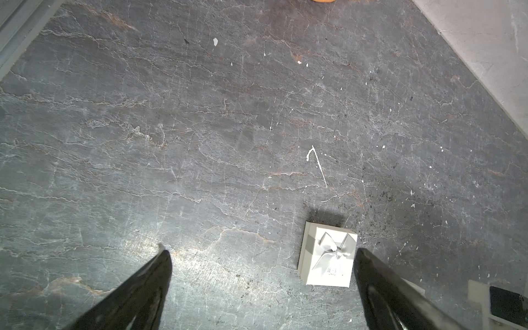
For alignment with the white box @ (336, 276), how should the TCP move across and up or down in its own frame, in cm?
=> You'd move 10.5 centimetres to the right and 17.6 centimetres down.
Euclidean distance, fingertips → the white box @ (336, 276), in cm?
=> I estimate 22.9 centimetres.
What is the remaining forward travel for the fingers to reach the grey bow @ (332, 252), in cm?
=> Something like 11.5 centimetres.
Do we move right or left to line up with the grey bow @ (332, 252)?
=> Easy: right.
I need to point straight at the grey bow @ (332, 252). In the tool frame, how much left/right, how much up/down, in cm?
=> The alignment correction needed for the grey bow @ (332, 252) in the gripper frame is 9.9 centimetres to the right and 14.3 centimetres down.
